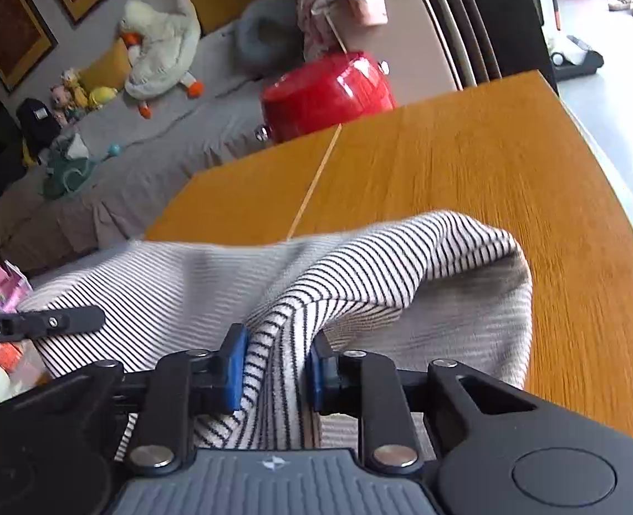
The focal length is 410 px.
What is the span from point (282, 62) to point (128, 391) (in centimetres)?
155.8

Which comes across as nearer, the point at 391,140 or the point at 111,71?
the point at 391,140

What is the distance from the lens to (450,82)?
90.1cm

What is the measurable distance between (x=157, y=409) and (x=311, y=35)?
3.644ft

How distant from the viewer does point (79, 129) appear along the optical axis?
6.524 ft

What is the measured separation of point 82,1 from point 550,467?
2.504 metres

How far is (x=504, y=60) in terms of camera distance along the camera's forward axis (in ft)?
3.944

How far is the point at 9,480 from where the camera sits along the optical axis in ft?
0.135

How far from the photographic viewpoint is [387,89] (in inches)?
28.71

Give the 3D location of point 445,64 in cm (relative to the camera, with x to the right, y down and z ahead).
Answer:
(31.7, -45.2, 87.4)

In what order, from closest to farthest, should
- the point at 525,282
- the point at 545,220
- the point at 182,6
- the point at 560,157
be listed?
1. the point at 525,282
2. the point at 545,220
3. the point at 560,157
4. the point at 182,6

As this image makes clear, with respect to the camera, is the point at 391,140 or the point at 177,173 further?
the point at 177,173

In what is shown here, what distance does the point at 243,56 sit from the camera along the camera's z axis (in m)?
1.462

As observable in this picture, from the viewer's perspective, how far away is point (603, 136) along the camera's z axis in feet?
3.497

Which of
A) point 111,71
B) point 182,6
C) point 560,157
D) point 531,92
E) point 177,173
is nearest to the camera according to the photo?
point 560,157

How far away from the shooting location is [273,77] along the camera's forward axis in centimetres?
141.5

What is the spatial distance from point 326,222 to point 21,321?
0.832 feet

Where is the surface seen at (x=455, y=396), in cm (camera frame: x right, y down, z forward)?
(2.8, 2.8, 7.6)

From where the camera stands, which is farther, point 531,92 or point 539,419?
point 531,92

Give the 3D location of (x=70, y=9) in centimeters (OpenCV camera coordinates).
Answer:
(-134.9, -139.0, 169.5)

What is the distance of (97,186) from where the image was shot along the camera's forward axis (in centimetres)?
152.7

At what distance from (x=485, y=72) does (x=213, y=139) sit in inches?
32.84

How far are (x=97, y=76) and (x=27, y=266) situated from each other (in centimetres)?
112.7
